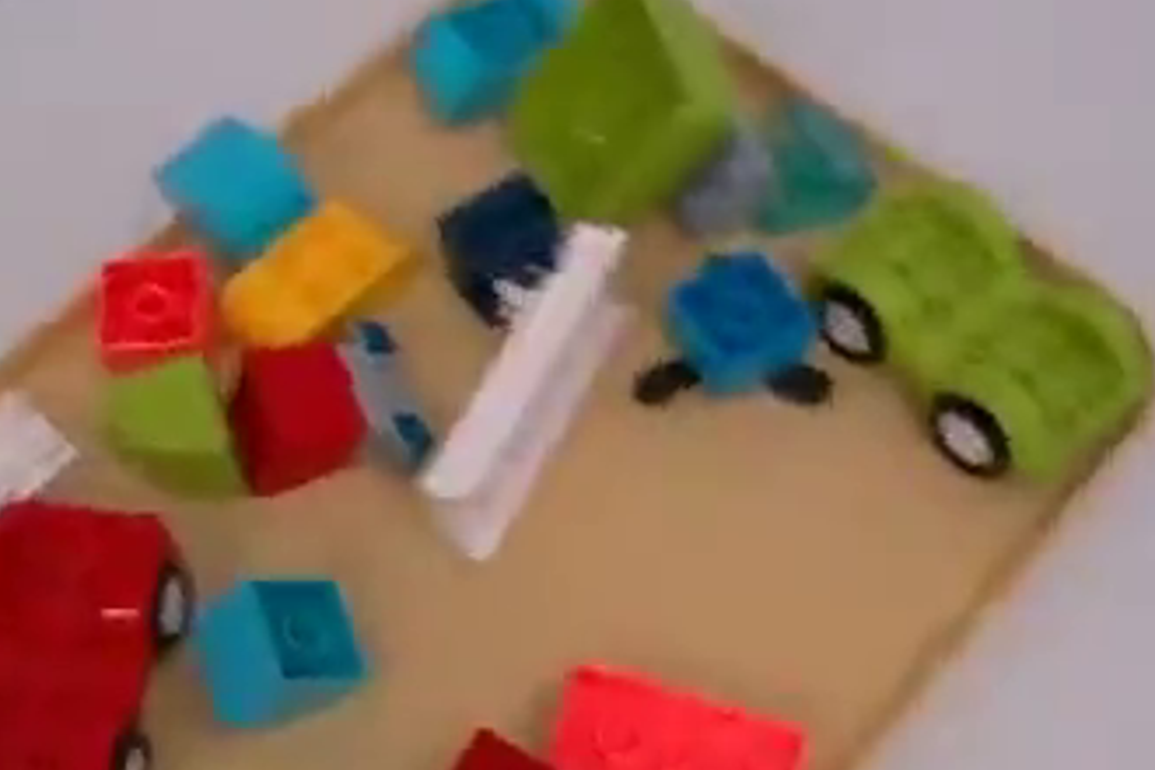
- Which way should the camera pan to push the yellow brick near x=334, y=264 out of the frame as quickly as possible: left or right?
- Right.
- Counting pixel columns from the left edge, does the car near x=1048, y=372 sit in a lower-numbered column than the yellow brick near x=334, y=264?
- No.
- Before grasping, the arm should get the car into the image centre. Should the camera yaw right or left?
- Right.
